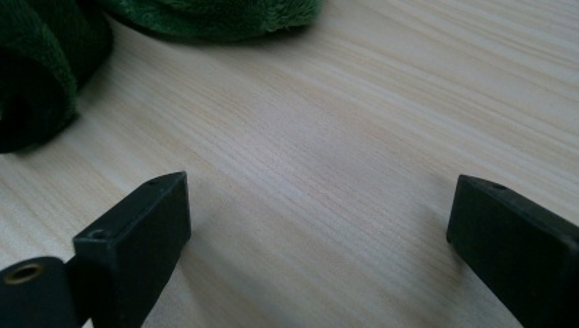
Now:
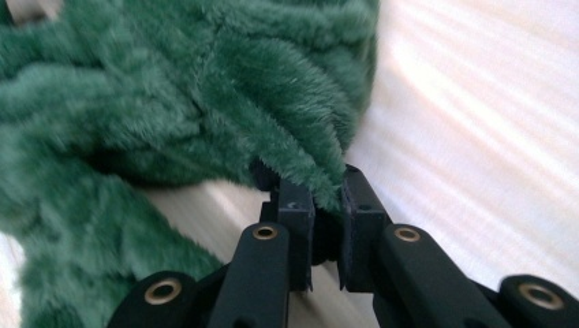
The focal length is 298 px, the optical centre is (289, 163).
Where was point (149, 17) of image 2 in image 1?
out of view
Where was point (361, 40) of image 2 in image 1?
out of view
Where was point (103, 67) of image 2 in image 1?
out of view
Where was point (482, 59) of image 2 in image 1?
out of view
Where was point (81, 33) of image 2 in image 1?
out of view
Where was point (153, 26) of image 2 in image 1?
out of view
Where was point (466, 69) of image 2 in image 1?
out of view
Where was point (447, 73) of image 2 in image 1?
out of view
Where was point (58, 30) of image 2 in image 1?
out of view
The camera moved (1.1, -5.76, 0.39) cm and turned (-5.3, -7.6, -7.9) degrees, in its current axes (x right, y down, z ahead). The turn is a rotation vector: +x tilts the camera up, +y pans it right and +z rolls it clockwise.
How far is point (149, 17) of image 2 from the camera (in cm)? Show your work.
Same point in image 1: out of view, so can't triangulate
Depth ≈ 8.7 cm
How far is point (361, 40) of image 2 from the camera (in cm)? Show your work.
Same point in image 1: out of view, so can't triangulate
Depth ≈ 9.4 cm
